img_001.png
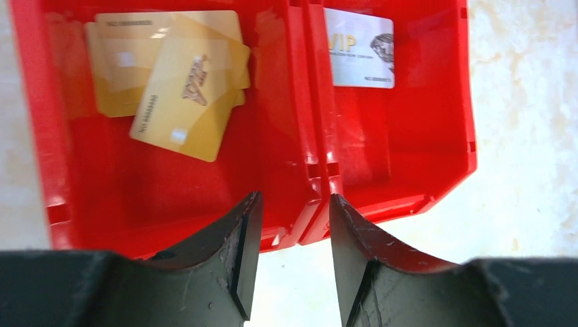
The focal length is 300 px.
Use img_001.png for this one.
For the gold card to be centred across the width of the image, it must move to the right.
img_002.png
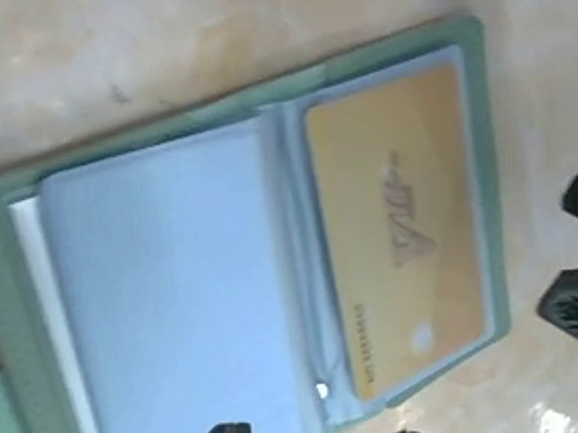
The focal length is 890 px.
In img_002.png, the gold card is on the right.
